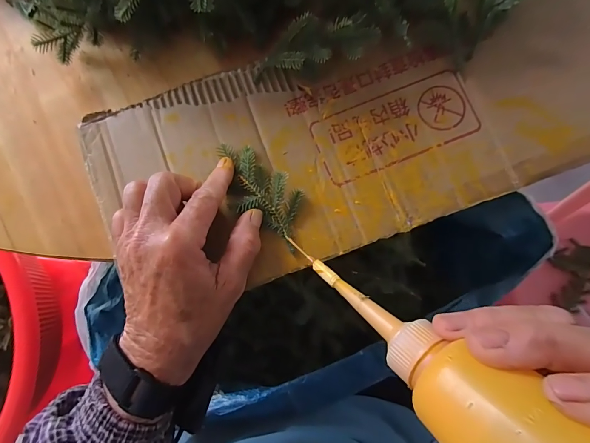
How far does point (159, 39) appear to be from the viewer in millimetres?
276

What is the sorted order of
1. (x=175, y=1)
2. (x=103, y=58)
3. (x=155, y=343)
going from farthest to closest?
(x=103, y=58), (x=175, y=1), (x=155, y=343)

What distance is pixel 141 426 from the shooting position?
0.661ft

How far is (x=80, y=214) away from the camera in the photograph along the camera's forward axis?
25.8cm

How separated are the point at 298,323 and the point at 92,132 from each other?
274 mm

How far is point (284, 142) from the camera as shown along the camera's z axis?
0.261m

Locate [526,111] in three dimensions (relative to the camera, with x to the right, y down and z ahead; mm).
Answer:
(173, -83, 269)

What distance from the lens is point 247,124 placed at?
10.40 inches

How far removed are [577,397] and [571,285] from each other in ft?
2.487

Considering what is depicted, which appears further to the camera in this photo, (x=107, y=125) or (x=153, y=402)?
(x=107, y=125)

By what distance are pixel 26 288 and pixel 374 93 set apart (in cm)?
44.4

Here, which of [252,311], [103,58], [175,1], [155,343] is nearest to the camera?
[155,343]

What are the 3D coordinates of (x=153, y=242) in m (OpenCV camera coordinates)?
(-0.086, 0.012, 0.196)

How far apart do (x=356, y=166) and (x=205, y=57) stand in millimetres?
160

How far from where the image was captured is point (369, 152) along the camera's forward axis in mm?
264

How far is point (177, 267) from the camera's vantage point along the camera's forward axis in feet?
0.640

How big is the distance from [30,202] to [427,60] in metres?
0.339

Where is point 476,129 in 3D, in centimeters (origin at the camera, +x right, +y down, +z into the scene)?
(13.7, -7.0, 26.7)

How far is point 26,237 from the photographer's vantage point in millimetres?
253

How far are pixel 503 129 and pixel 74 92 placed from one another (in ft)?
1.135

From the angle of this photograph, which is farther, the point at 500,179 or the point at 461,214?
the point at 461,214

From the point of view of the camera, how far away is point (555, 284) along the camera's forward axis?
2.350 feet

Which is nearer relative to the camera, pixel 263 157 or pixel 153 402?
pixel 153 402
